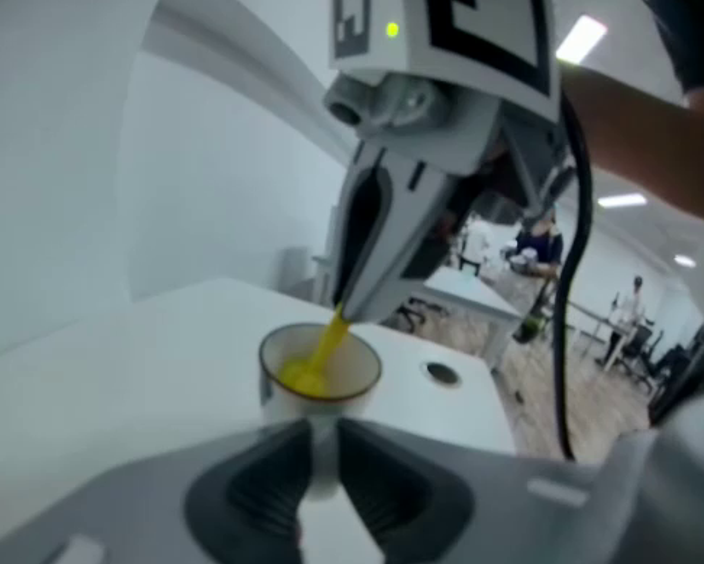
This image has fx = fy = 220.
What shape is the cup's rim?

The cup's rim is round.

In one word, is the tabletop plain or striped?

Plain

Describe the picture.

A gripper holds a yellow utensil in a white cup on a white table, with people, desks and chairs in the room behind.

Which is further into the scene, the point at [323, 351] or point [181, 210]?

Point [181, 210].

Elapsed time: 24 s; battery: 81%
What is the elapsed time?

The elapsed time is 24 s.

Length of the straight line joining the point at [323, 351] and point [222, 406]?

~0.119 metres

Is point [335, 138] less than 0.54 metres from the camera?

No

